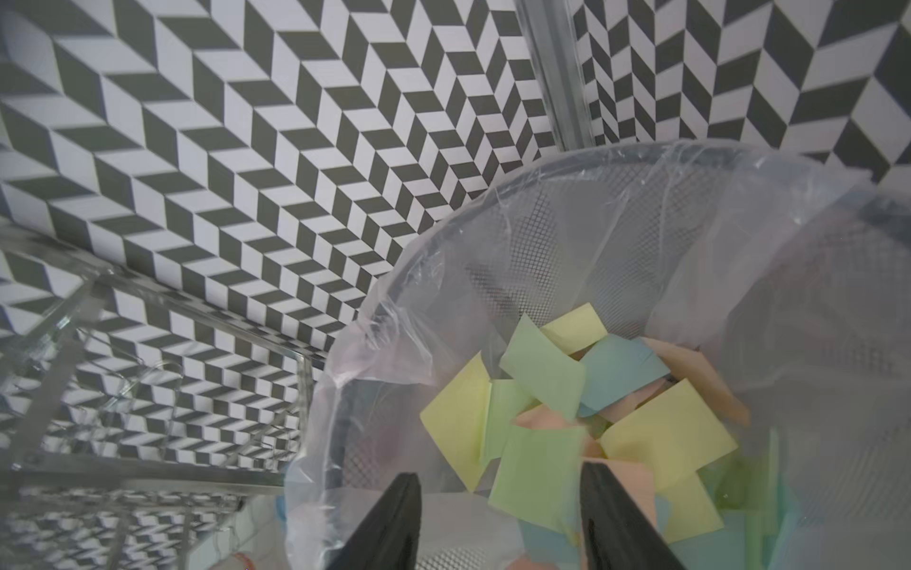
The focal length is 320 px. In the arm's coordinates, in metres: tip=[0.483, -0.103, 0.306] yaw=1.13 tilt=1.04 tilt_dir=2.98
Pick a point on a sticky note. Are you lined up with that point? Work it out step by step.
Sticky note: pixel (453, 416)
Going straight down, the gripper lands at: (468, 474)
Offset right in the picture ≈ -0.048 m
Offset up in the picture ≈ 0.031 m
Picture right, in the arm's axes = (cos(yaw), sin(yaw)) = (cos(1.13), sin(1.13)) = (0.427, 0.904)
Picture up, in the arm's axes = (-sin(yaw), cos(yaw)) = (-0.904, 0.427)
Move = offset right * picture right + offset up * picture up = -0.048 * (0.427, 0.904) + 0.031 * (-0.904, 0.427) = (-0.049, -0.030) m
New position = tip + move = (0.483, -0.103) + (-0.049, -0.030) = (0.434, -0.133) m
Length of the move = sqrt((-0.049)^2 + (-0.030)^2) = 0.057 m
Lined up (within 0.02 m)? 0.057 >= 0.02, so no
